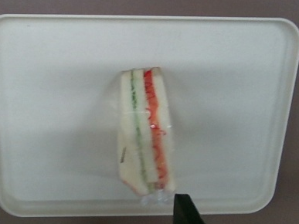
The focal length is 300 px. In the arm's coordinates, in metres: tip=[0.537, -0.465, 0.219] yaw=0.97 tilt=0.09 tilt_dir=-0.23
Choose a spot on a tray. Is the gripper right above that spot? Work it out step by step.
Tray: pixel (53, 74)
Where the gripper would land: (93, 99)
Error right in the image ≈ -0.048 m
Error up in the image ≈ 0.033 m
Image right, in the arm's axes = (cos(yaw), sin(yaw)) = (cos(0.97), sin(0.97)) = (0.565, 0.825)
Image up, in the arm's axes = (-sin(yaw), cos(yaw)) = (-0.825, 0.565)
Move = error right × image right + error up × image up = -0.048 × (0.565, 0.825) + 0.033 × (-0.825, 0.565) = (-0.054, -0.021) m
Goal = tip + move = (0.537, -0.465) + (-0.054, -0.021) = (0.483, -0.486) m
Distance to move = √((-0.054)² + (-0.021)²) = 0.058 m
Lined up (within 0.02 m)? 0.058 ≥ 0.02, so no
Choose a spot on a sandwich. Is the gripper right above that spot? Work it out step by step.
Sandwich: pixel (144, 132)
Where the gripper would land: (93, 99)
Error right in the image ≈ 0.055 m
Error up in the image ≈ -0.022 m
Image right, in the arm's axes = (cos(yaw), sin(yaw)) = (cos(0.97), sin(0.97)) = (0.565, 0.825)
Image up, in the arm's axes = (-sin(yaw), cos(yaw)) = (-0.825, 0.565)
Move = error right × image right + error up × image up = 0.055 × (0.565, 0.825) + (-0.022) × (-0.825, 0.565) = (0.049, 0.033) m
Goal = tip + move = (0.537, -0.465) + (0.049, 0.033) = (0.586, -0.432) m
Distance to move = √(0.049² + 0.033²) = 0.059 m
Lined up (within 0.02 m)? 0.059 ≥ 0.02, so no
